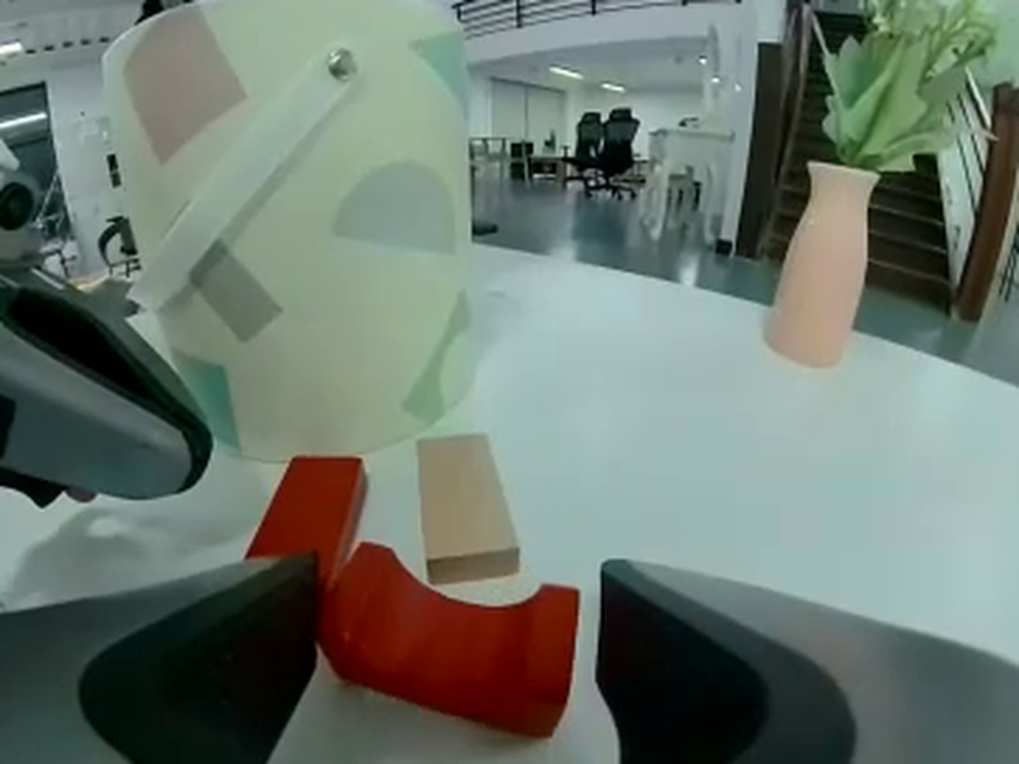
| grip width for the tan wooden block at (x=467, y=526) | 29 mm |
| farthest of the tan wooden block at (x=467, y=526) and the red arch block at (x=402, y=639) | the tan wooden block |
